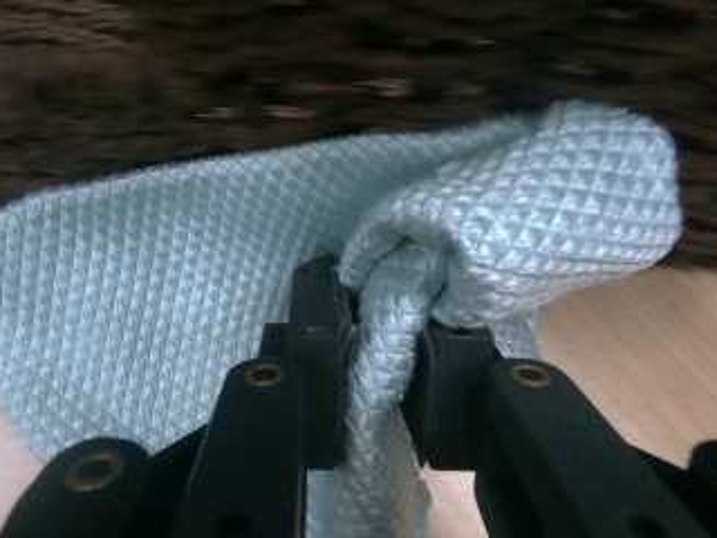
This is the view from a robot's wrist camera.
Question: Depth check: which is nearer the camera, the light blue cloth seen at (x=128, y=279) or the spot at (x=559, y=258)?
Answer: The spot at (x=559, y=258).

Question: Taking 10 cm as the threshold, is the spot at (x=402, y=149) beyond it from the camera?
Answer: No.

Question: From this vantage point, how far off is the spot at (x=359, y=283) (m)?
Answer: 0.087 m.

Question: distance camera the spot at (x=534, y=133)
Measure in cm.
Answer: 7.4 cm.

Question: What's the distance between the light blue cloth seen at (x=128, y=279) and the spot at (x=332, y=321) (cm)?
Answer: 4.8 cm.

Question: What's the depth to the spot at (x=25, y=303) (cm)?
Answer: 9.5 cm.

